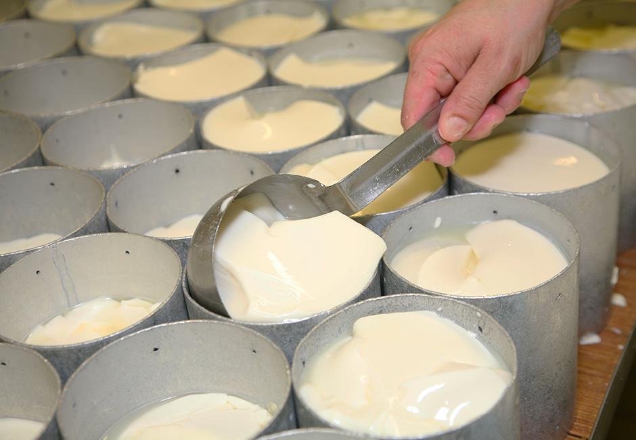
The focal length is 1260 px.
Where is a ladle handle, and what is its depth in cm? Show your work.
Position in the image: (409, 150)
Endpoints: (329, 197), (559, 36)
Span in the image = √((559 − 329)² + (197 − 36)²) = 281 px
Actual span ≈ 18.2 cm
Distance from the camera = focal length × actual span / span in the image = 1260 × 18.2 / 281 = 81.6 cm
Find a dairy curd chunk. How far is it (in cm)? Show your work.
Position in the image: (402, 376)
Endpoints: (301, 382), (508, 372)
Span in the image = √((508 − 301)² + (382 − 372)²) = 207 px
Actual span ≈ 11.4 cm
Distance from the camera = focal length × actual span / span in the image = 1260 × 11.4 / 207 = 69.4 cm
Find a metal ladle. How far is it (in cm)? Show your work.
Position in the image: (322, 195)
Endpoints: (189, 268), (560, 46)
Span in the image = √((560 − 189)² + (268 − 46)²) = 432 px
Actual span ≈ 27.9 cm
Distance from the camera = focal length × actual span / span in the image = 1260 × 27.9 / 432 = 81.4 cm
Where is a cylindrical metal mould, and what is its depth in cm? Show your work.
Position in the image: (576, 206)
Endpoints: (539, 115), (606, 320)
Span in the image = √((606 − 539)² + (320 − 115)²) = 216 px
Actual span ≈ 14.6 cm
Distance from the camera = focal length × actual span / span in the image = 1260 × 14.6 / 216 = 85.2 cm
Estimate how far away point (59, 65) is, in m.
1.104
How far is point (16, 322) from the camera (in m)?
0.807
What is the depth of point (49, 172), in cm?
90.8
